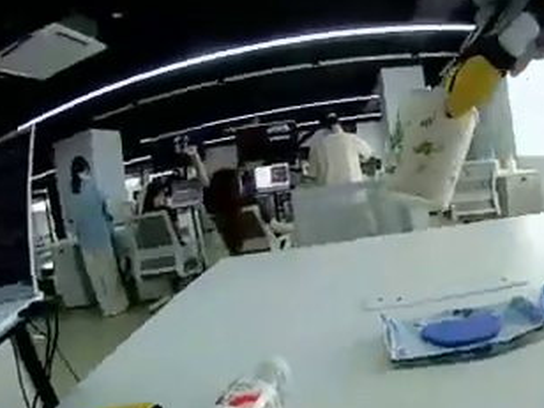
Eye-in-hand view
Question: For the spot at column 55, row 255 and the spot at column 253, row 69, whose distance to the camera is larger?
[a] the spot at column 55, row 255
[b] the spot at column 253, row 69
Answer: b

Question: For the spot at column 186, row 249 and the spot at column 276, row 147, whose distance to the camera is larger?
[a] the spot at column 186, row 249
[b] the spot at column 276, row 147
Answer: b

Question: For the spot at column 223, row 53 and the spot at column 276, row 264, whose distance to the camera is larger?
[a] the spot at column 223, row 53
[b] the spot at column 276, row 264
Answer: a

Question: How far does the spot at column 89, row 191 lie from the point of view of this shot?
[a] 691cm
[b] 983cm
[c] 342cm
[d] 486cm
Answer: c

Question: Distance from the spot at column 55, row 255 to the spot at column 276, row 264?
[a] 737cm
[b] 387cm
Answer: b

